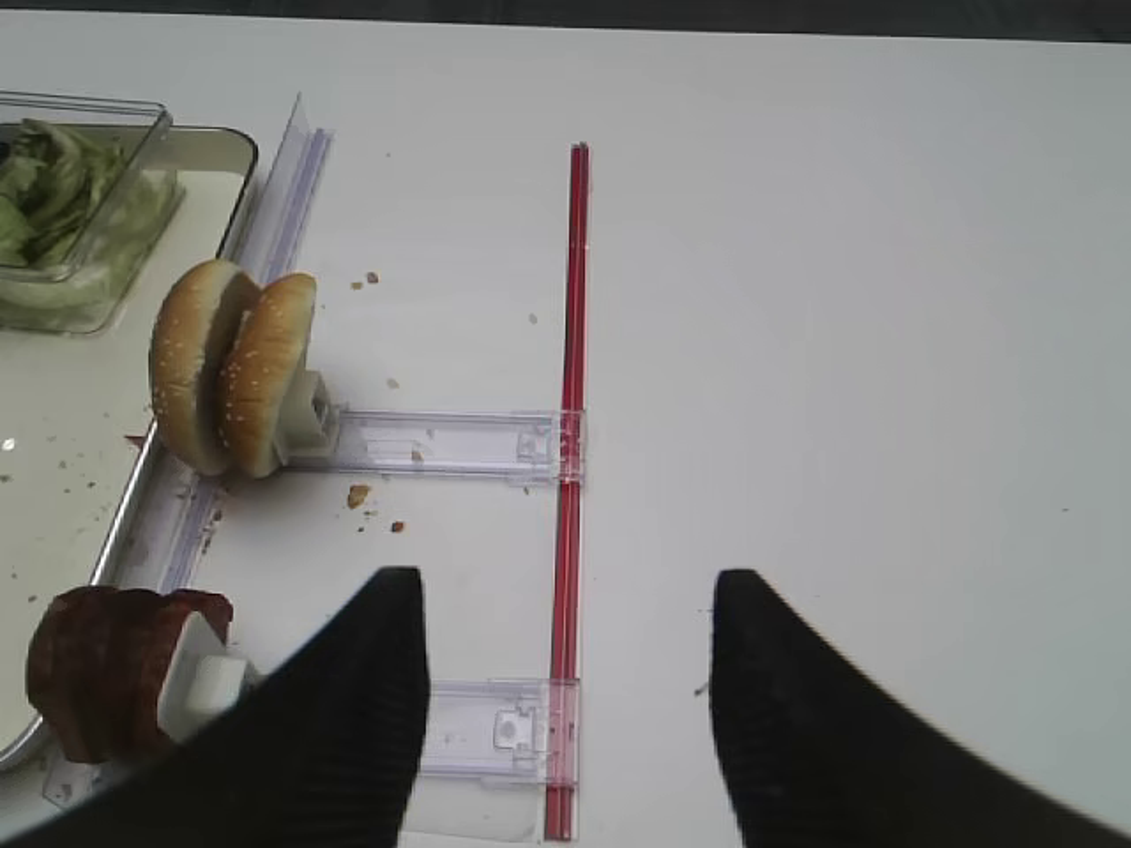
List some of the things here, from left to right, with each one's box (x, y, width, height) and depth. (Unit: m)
- clear plastic container: [0, 92, 182, 242], 0.480 m
- metal tray: [0, 127, 258, 643], 0.412 m
- green lettuce: [0, 120, 125, 149], 0.473 m
- clear plastic rail: [286, 410, 299, 76], 0.408 m
- red strip: [546, 143, 44, 698], 0.314 m

